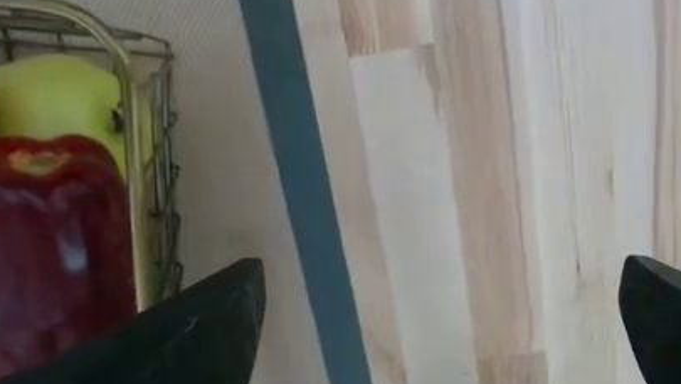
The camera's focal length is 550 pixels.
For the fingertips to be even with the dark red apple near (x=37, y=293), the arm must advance 2 inches.
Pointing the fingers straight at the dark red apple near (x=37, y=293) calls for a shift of 5 inches to the left and 1 inch down.
